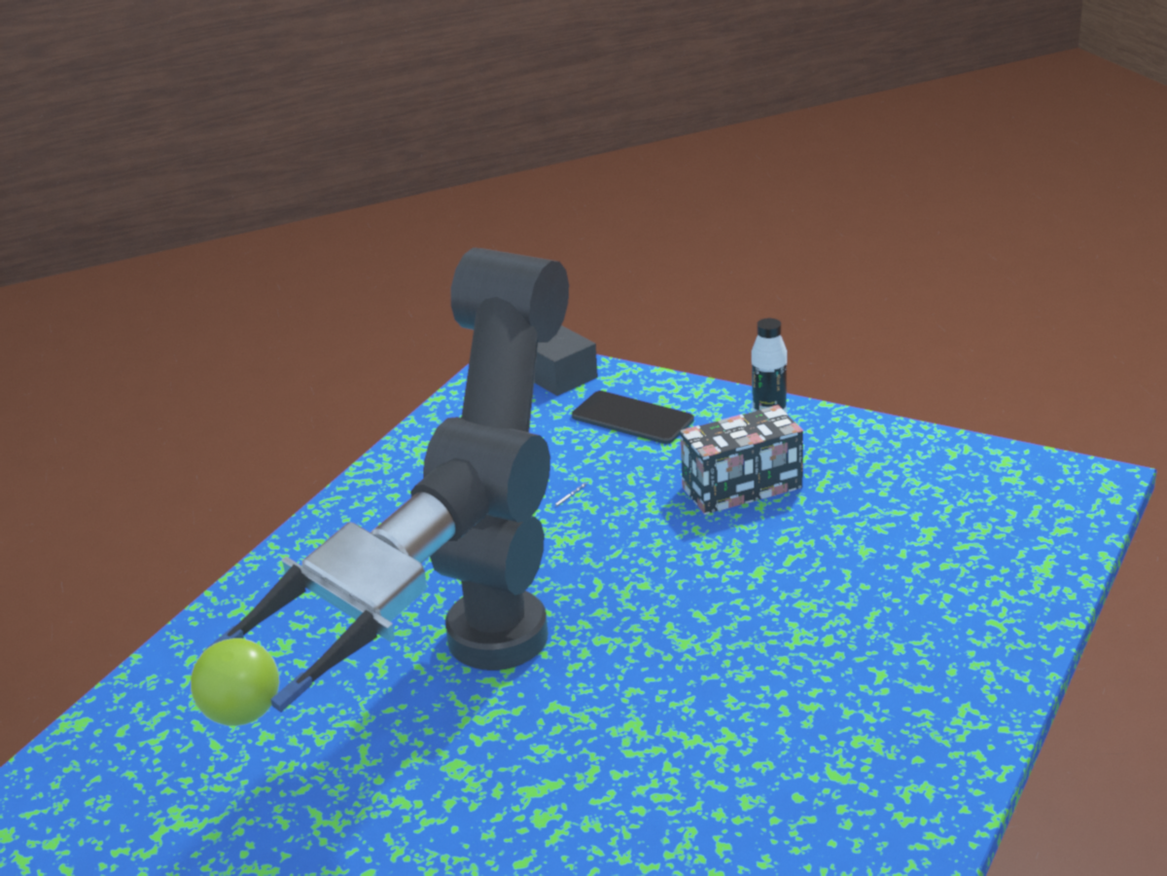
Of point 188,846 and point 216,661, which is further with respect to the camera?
point 188,846

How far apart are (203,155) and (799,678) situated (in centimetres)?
295.6

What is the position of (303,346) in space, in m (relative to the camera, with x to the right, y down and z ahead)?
(-0.639, -0.210, 3.779)

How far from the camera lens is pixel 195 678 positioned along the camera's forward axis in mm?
1318

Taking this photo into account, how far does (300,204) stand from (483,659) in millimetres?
2873

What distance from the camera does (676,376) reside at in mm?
2209

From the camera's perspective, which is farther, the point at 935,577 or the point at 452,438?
the point at 935,577

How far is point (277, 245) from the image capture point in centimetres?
426.0

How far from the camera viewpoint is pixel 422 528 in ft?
4.719

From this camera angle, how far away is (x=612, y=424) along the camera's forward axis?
2.097 m

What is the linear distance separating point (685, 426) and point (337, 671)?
586 mm

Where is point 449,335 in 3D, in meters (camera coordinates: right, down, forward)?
(-0.306, -0.234, 3.779)

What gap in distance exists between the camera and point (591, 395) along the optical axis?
216.3 centimetres

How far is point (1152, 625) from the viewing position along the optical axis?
2.744 m

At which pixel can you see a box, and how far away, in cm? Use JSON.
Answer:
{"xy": [741, 458], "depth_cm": 190.7}

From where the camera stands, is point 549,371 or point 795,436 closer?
point 795,436

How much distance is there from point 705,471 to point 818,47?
3.157m

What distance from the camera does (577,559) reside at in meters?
1.868
